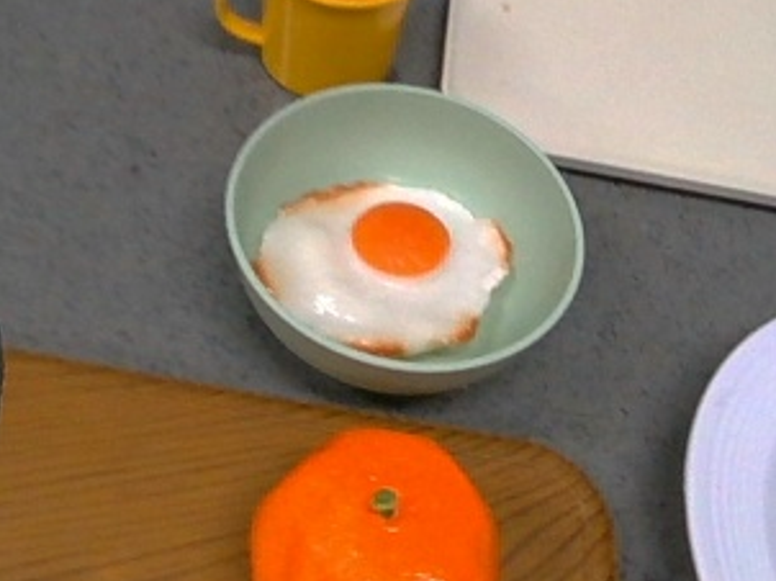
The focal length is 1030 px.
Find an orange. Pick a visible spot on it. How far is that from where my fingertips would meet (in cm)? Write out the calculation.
Where the fingertips would meet: at (428, 337), depth ~ 10.2 cm
Orange: at (376, 561), depth ~ 27.9 cm
Forward = object depth - fingertip depth = 27.9 - 10.2 = 17.7 cm
Right of the fingertips ~ 0.4 cm
Down from the fingertips ~ 9.4 cm
Total distance = sqrt(forward**2 + right**2 + down**2) = sqrt(17.7**2 + 0.4**2 + 9.4**2) = 20.0 cm
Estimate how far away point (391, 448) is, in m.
0.30
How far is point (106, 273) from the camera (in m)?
0.41
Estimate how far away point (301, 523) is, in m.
0.29
